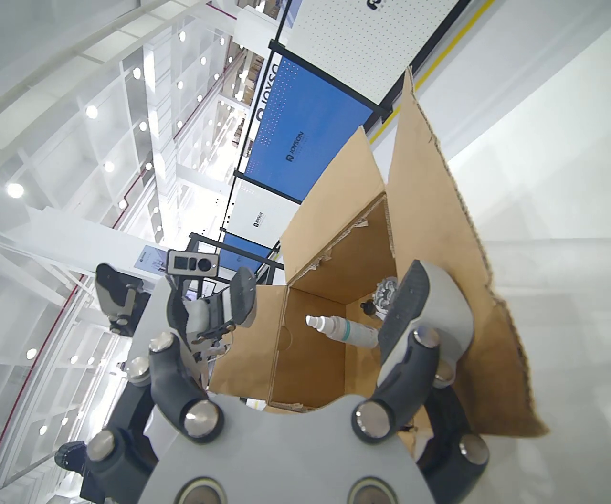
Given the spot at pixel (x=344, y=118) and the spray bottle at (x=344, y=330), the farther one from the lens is the spot at pixel (x=344, y=118).
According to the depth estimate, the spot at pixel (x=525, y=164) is 11 in from the camera.
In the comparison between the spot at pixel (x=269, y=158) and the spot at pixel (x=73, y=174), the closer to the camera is the spot at pixel (x=269, y=158).
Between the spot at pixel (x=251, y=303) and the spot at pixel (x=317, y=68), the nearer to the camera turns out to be the spot at pixel (x=251, y=303).
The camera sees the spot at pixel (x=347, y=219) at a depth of 13 in.
